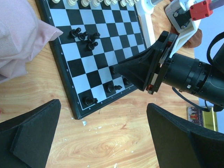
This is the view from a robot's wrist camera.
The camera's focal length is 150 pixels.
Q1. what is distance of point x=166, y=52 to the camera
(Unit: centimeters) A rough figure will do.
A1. ~23 cm

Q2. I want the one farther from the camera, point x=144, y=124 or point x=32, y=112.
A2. point x=144, y=124

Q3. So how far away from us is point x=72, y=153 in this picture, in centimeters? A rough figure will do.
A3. ~28 cm

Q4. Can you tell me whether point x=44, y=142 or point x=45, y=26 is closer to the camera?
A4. point x=44, y=142

